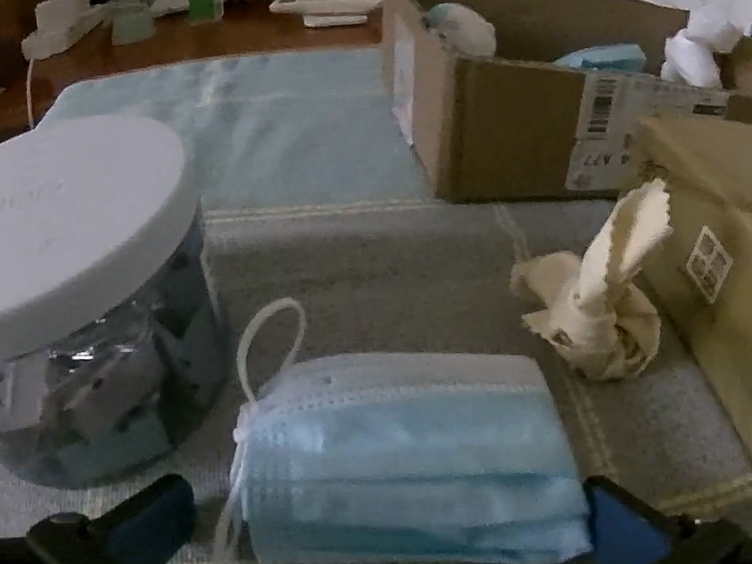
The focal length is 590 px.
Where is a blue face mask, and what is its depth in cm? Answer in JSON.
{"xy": [363, 458], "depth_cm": 13.4}
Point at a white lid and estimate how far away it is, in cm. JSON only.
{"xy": [35, 238], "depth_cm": 12.1}
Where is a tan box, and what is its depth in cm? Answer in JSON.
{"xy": [508, 128], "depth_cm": 22.0}
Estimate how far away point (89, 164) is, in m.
0.143
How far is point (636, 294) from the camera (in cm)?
17.1
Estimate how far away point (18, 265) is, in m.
0.114
